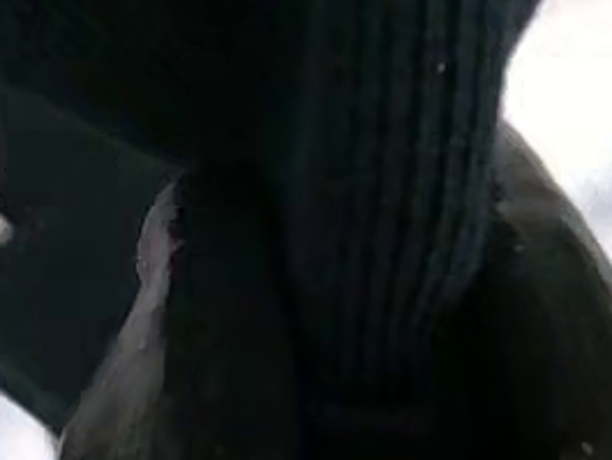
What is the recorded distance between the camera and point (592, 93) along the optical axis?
96.6 cm

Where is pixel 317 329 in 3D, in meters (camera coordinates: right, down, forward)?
(0.001, 0.007, 0.065)

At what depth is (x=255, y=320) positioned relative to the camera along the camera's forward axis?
0.06 meters

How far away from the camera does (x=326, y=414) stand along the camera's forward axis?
63 mm

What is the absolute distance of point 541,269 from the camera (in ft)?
0.21

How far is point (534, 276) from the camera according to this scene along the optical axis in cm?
6.3

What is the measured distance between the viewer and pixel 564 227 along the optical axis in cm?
6.8

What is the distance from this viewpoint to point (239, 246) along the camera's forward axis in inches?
2.66

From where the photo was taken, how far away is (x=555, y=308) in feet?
0.20

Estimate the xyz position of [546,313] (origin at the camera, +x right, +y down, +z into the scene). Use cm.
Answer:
(1.5, 0.5, 6.1)

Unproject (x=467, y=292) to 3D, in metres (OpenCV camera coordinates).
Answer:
(0.011, 0.004, 0.065)

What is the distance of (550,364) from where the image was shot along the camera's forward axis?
0.193 feet
